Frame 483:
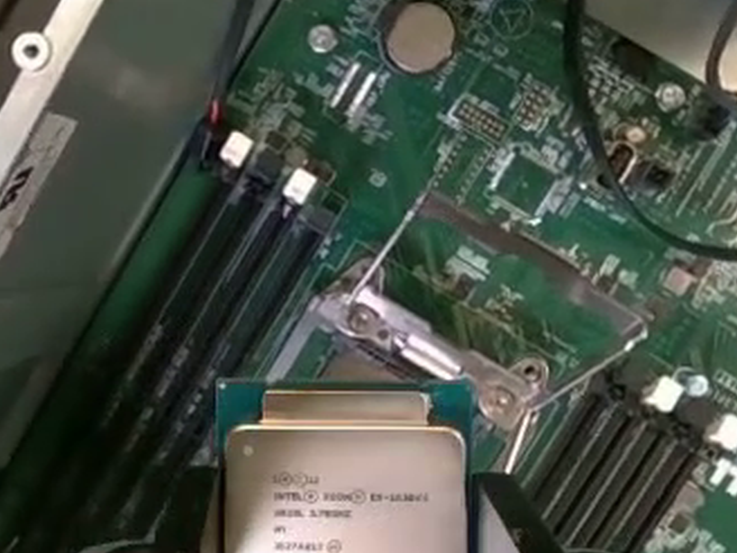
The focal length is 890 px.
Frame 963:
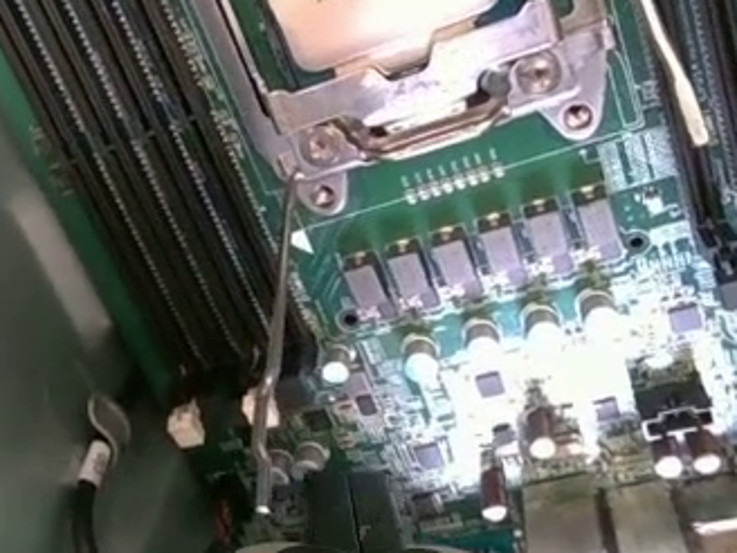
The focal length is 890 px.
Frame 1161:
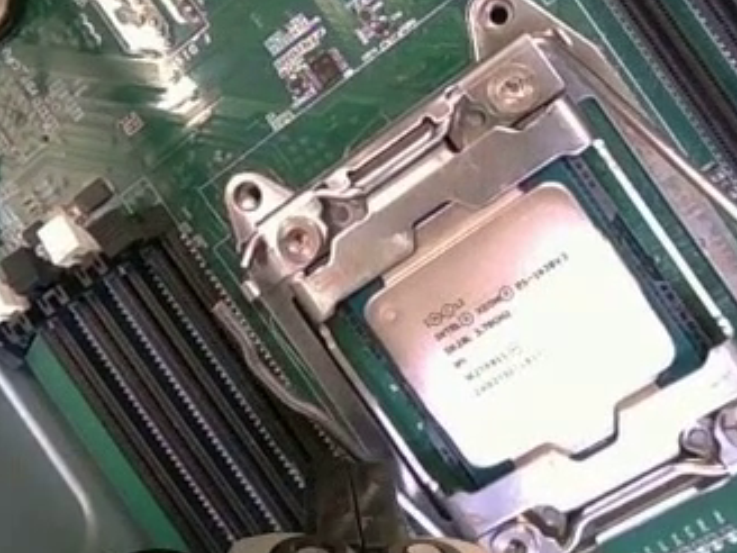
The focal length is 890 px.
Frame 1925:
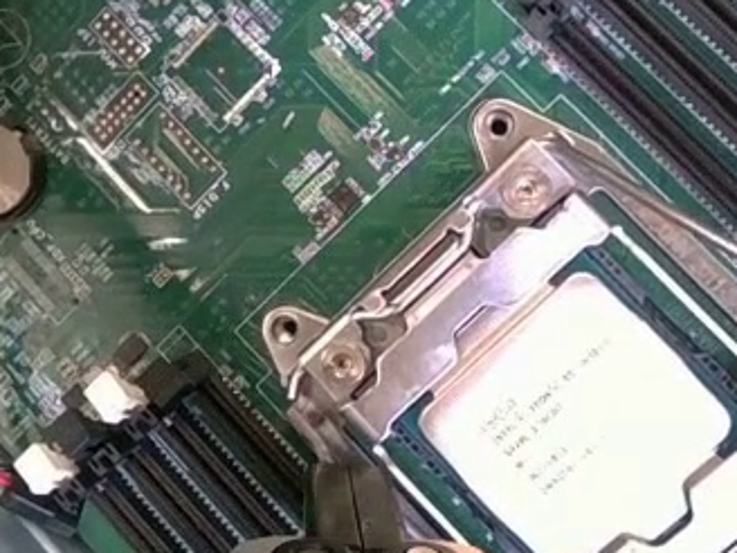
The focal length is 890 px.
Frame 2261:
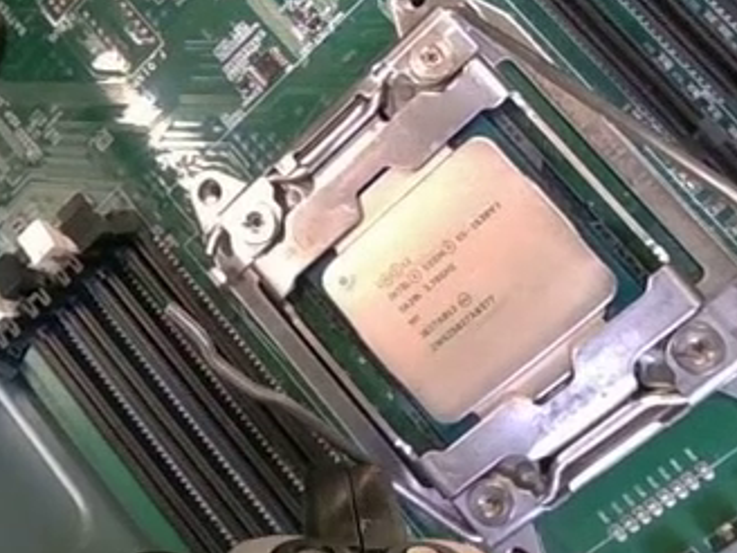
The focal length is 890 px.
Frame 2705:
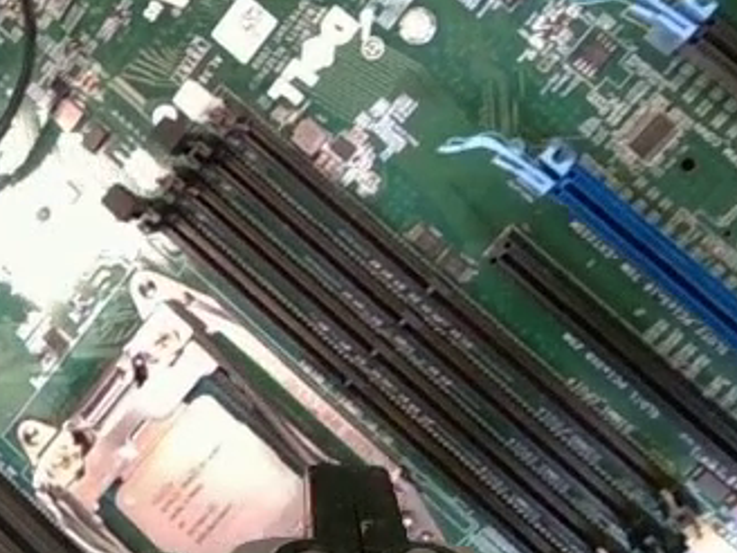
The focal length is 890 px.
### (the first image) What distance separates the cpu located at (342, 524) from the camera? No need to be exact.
138 mm

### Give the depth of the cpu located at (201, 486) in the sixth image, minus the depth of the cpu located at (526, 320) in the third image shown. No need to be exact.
65 mm

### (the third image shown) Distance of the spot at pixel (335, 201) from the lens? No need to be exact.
163 mm

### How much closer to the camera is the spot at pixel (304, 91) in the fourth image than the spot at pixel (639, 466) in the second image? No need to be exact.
55 mm

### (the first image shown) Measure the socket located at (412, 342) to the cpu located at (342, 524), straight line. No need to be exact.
118 mm

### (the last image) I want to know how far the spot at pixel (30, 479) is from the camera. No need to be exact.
240 mm

